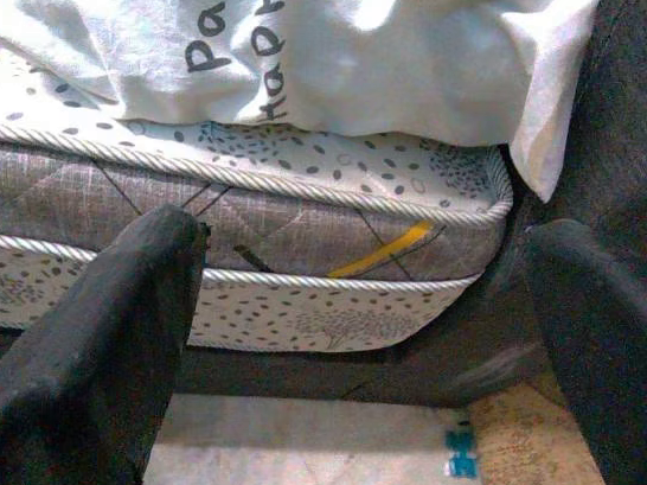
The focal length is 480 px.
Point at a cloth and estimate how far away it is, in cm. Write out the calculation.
Location: (447, 38)
Endpoints: (40, 65), (578, 65)
Size in the image = 578 − 40 = 538 px
True size ≈ 26.3 cm
Distance from the camera = focal length × true size / size in the image = 480 × 26.3 / 538 = 23.5 cm
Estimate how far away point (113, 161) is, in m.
0.25
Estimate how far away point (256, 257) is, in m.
0.30
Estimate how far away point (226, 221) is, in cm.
27.5
